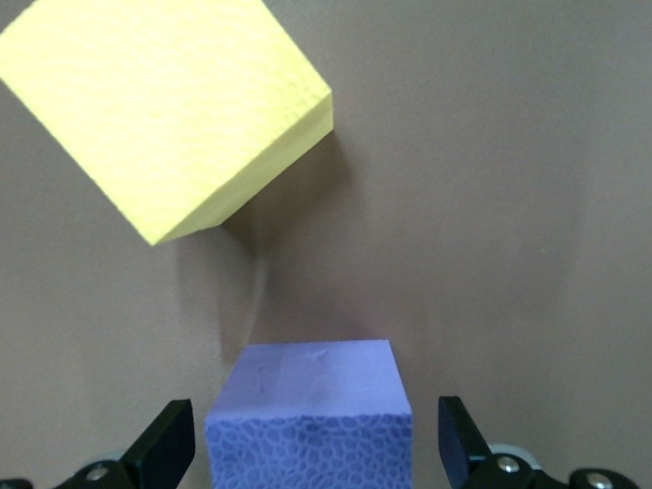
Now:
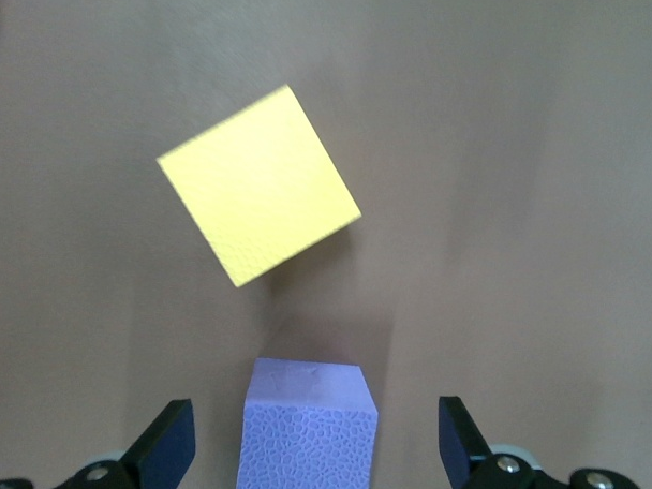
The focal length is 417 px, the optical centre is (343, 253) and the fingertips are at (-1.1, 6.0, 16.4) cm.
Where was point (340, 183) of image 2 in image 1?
[288, 44]
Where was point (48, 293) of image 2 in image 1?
out of view
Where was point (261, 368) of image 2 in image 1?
[247, 360]
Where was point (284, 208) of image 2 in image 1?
[204, 104]
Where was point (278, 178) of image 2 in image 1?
[184, 55]
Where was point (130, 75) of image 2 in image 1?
out of view
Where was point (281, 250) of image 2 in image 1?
[209, 174]
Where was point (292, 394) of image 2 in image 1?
[281, 396]
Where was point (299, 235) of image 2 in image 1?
[234, 144]
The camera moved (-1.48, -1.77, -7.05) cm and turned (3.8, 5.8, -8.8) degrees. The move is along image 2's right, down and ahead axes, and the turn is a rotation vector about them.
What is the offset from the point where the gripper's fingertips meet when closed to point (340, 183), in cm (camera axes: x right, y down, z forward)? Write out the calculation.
Match in image 1: (288, 44)
Lens distortion: small
Without the rotation = (288, 44) rotated by (-3.8, -5.8, 8.8) degrees = (277, 66)
Parallax in y = 66 - 183 = -117 px
Pixels from centre = 66 - 253 = -187 px
Depth = (focal length * move down - pixels from centre * move ahead) / parallax = (417 * (-1.77) - (-187) * (-7.05)) / (-117) = (-738.09 - 1318.35) / (-117) = -2056.44 / (-117) = 17.6 cm
Right of the camera = (x - centre x) * depth / focal length = (340 - 343) * 17.6 / 417 = -0.1 cm
Down from the camera = (y - centre y) * depth / focal length = (183 - 253) * 17.6 / 417 = -3.0 cm
From the fingertips = (right, down, depth) - fingertips = (-0.1, -3.0, 17.6) - (-1.1, 6.0, 16.4) = (1.0, -9.0, 1.2) cm
Between the fingers? no
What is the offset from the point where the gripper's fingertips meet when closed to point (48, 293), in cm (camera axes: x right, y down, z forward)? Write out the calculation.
Match in image 1: out of view, so can't triangulate
Depth by eye ≈ 22.2 cm
Right of the camera ≈ -15.9 cm
Down from the camera ≈ 2.1 cm
From the fingertips = (right, down, depth) - fingertips = (-15.9, 2.1, 22.2) - (-1.1, 6.0, 16.4) = (-14.8, -3.9, 5.8) cm
Between the fingers? no
